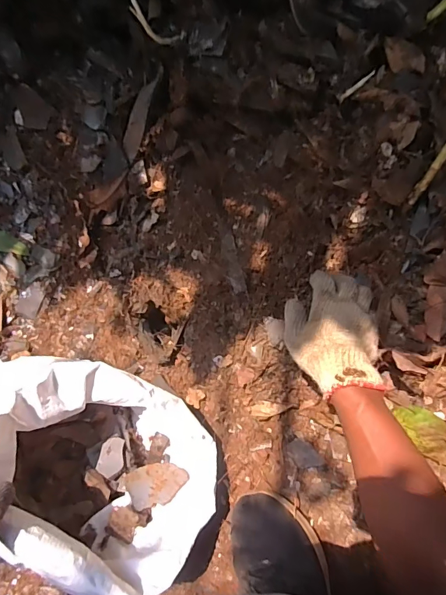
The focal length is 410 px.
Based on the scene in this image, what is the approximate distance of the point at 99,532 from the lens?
20.21 inches

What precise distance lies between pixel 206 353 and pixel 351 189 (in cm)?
30.1

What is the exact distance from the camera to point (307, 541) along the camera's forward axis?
46.3 centimetres

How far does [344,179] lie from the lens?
1.903 feet

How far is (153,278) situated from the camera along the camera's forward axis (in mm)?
618

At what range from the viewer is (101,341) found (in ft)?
2.22

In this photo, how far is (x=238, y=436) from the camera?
572 mm

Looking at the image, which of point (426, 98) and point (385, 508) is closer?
point (385, 508)

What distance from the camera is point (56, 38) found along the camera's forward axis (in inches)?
27.26

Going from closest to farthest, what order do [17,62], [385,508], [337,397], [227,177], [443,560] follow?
[443,560], [385,508], [337,397], [227,177], [17,62]

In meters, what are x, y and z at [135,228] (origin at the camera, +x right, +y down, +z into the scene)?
(-0.136, -0.104, 0.649)

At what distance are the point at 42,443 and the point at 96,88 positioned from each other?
0.53m

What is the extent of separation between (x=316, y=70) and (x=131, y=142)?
279 mm

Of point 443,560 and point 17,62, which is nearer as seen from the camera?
point 443,560

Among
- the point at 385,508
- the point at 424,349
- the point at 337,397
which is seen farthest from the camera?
the point at 424,349

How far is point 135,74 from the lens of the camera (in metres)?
0.64

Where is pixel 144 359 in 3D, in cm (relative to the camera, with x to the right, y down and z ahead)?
(-12.4, 9.9, 63.9)

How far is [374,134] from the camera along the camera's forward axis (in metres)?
0.55

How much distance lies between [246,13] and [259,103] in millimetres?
111

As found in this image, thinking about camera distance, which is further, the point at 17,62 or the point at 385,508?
the point at 17,62

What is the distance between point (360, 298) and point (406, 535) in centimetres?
26.5

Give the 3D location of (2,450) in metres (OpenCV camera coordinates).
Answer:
(-0.236, 0.163, 0.417)

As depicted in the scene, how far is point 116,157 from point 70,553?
552mm
